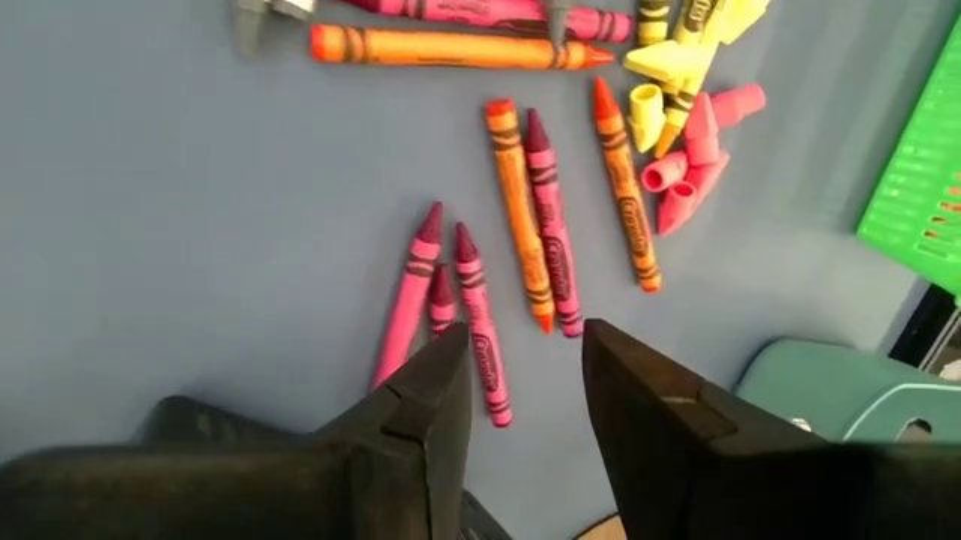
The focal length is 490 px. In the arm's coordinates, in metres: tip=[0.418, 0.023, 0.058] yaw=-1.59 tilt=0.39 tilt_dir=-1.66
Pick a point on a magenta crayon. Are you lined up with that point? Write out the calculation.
Magenta crayon: pixel (469, 264)
Spot straight below the gripper: (440, 260)
Error right in the image ≈ 0.009 m
Error up in the image ≈ -0.002 m
Image right, in the arm's axes = (cos(yaw), sin(yaw)) = (cos(-1.59), sin(-1.59)) = (-0.019, -1.000)
Image up, in the arm's axes = (-sin(yaw), cos(yaw)) = (1.000, -0.019)
Move = error right · image right + error up · image up = 0.009 · (-0.019, -1.000) + (-0.002) · (1.000, -0.019) = (-0.002, -0.009) m
New position = tip + move = (0.418, 0.023) + (-0.002, -0.009) = (0.416, 0.014) m
Length of the move = √((-0.002)² + (-0.009)²) = 0.009 m
Lined up (within 0.02 m)? 0.009 < 0.02, so yes
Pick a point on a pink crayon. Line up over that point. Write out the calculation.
Pink crayon: pixel (542, 159)
Spot straight below the gripper: (440, 260)
Error right in the image ≈ 0.033 m
Error up in the image ≈ 0.031 m
Image right, in the arm's axes = (cos(yaw), sin(yaw)) = (cos(-1.59), sin(-1.59)) = (-0.019, -1.000)
Image up, in the arm's axes = (-sin(yaw), cos(yaw)) = (1.000, -0.019)
Move = error right · image right + error up · image up = 0.033 · (-0.019, -1.000) + 0.031 · (1.000, -0.019) = (0.030, -0.034) m
New position = tip + move = (0.418, 0.023) + (0.030, -0.034) = (0.448, -0.011) m
Length of the move = √(0.030² + (-0.034)²) = 0.045 m
Already lined up (within 0.02 m)? 0.045 ≥ 0.02, so no
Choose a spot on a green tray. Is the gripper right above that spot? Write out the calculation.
Green tray: pixel (909, 225)
Spot straight below the gripper: (440, 260)
Error right in the image ≈ 0.236 m
Error up in the image ≈ -0.012 m, after correcting for the viewing angle (in raw pixels, the point is above the landing spot)
Image right, in the arm's axes = (cos(yaw), sin(yaw)) = (cos(-1.59), sin(-1.59)) = (-0.019, -1.000)
Image up, in the arm's axes = (-sin(yaw), cos(yaw)) = (1.000, -0.019)
Move = error right · image right + error up · image up = 0.236 · (-0.019, -1.000) + (-0.012) · (1.000, -0.019) = (-0.016, -0.236) m
New position = tip + move = (0.418, 0.023) + (-0.016, -0.236) = (0.402, -0.213) m
Length of the move = √((-0.016)² + (-0.236)²) = 0.237 m
Lined up (within 0.02 m)? 0.237 ≥ 0.02, so no
